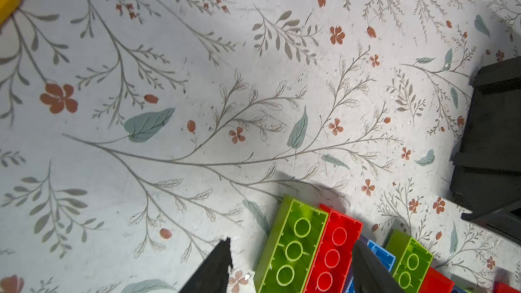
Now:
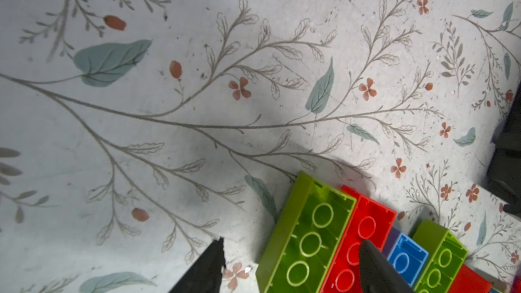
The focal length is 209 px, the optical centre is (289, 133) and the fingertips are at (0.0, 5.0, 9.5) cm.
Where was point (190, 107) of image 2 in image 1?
[201, 151]
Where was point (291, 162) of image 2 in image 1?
[278, 187]
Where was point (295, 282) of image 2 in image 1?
[283, 283]
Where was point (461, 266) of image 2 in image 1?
[428, 269]
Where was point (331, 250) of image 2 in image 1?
[311, 255]
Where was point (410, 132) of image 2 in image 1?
[375, 157]
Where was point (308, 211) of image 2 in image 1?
[291, 225]
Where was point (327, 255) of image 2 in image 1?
[308, 260]
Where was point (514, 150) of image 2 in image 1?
[470, 166]
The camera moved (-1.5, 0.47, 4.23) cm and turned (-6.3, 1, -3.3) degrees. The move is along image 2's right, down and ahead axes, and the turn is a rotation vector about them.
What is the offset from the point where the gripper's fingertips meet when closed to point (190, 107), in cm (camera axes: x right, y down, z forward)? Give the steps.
Same point in image 1: (201, 151)
Lens distortion: small, but non-square pixels can throw off triangulation
Depth ≈ 11.0 cm
Right of the camera = (x - centre x) × depth / focal length = (190 - 289) × 11.0 / 209 = -5.2 cm
Down from the camera = (y - centre y) × depth / focal length = (107 - 133) × 11.0 / 209 = -1.4 cm
Offset = (right, down, depth) - fingertips = (-5.2, -1.4, 11.0) - (0.0, 5.0, 9.5) = (-5.2, -6.4, 1.5) cm
Is that point where the fingertips would close? no
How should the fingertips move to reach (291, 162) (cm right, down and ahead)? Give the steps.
Same point in image 1: (278, 187)
Lens distortion: small
Without the rotation = (278, 187) rotated by (6.3, -1, 3.3) degrees = (272, 162)
Disparity in x = 272 - 291 = -19 px
Pixels from centre = 272 - 289 = -17 px
Depth = (focal length × move right - pixels from centre × move ahead) / disparity = (209 × (-1.5) - (-17) × 4.23) / (-19) = (-313.5 - (-71.91)) / (-19) = -241.59 / (-19) = 12.7 cm
Right of the camera ≈ 0.1 cm
Down from the camera ≈ 1.6 cm
Offset = (right, down, depth) - fingertips = (0.1, 1.6, 12.7) - (0.0, 5.0, 9.5) = (0.1, -3.4, 3.2) cm
Is that point where the fingertips would close? no
